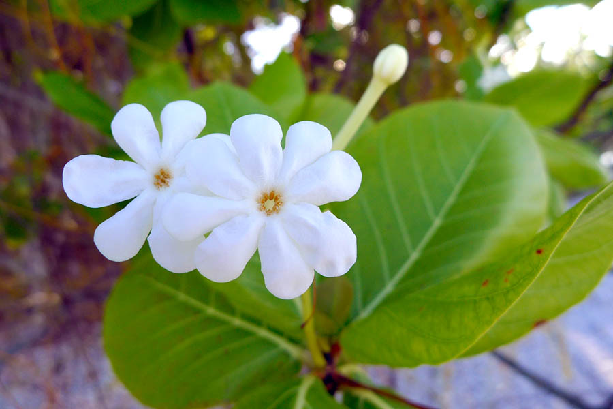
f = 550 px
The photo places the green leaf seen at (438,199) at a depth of 14.2cm.
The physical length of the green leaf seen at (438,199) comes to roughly 7.2cm.
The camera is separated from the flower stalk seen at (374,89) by 12.1cm.
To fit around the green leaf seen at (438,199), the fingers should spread 4.6cm.
